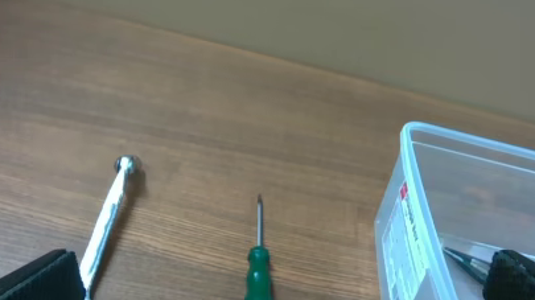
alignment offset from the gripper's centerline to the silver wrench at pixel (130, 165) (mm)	124 to the left, 109 down
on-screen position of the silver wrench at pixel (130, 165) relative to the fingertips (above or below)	above
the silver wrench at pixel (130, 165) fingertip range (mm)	270
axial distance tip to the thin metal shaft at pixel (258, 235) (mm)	183
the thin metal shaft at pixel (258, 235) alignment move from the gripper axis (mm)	23 to the left, 152 down
